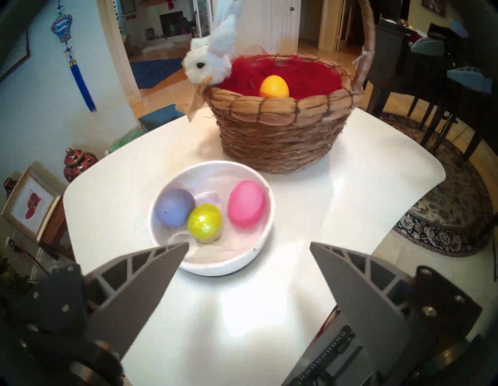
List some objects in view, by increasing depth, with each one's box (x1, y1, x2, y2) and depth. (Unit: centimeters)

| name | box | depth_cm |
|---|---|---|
| yellow green egg | [187, 204, 222, 243] | 19.0 |
| purple egg | [154, 189, 196, 228] | 19.3 |
| pink egg | [228, 180, 264, 229] | 20.3 |
| white bunny plush | [183, 14, 236, 85] | 21.2 |
| brown wicker basket | [203, 0, 375, 173] | 23.1 |
| orange egg | [259, 75, 289, 98] | 23.3 |
| white bowl | [148, 161, 275, 276] | 25.1 |

